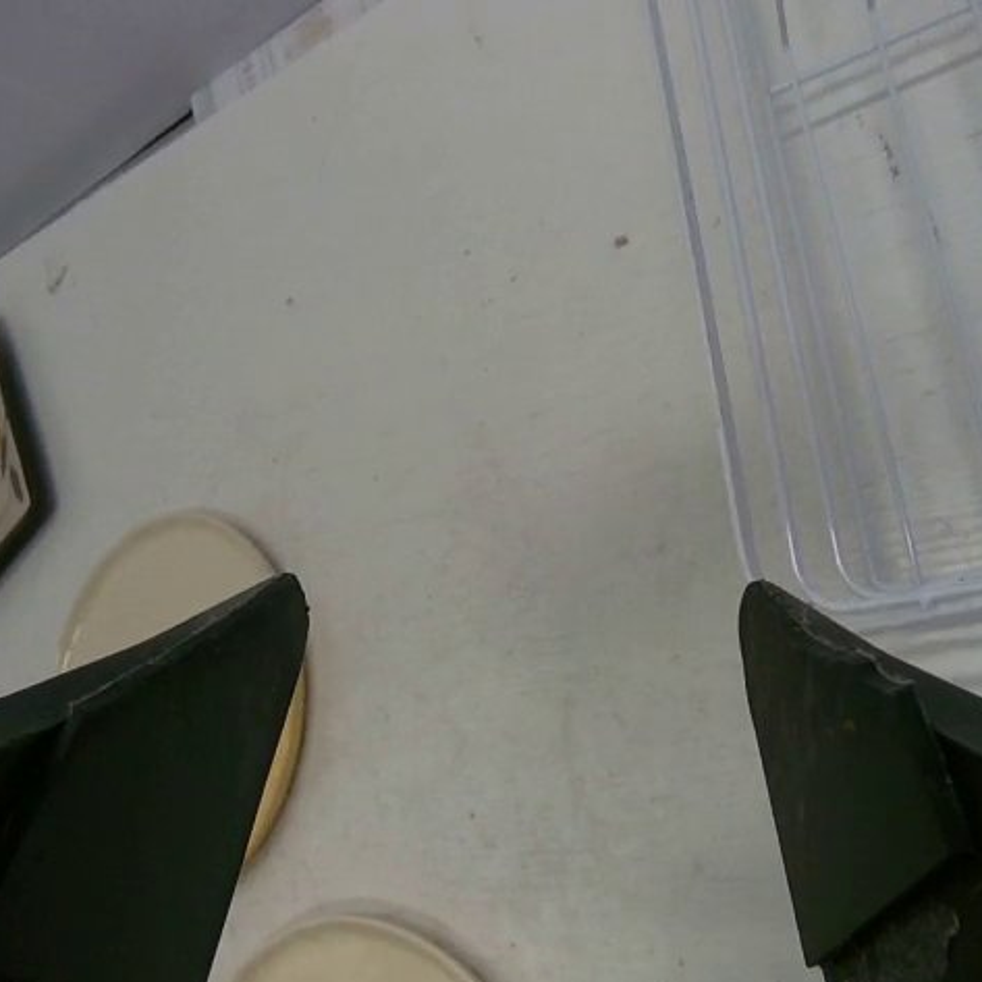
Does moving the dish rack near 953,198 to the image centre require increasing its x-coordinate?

no

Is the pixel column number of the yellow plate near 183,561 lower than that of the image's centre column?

yes

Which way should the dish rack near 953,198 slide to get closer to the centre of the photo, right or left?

left

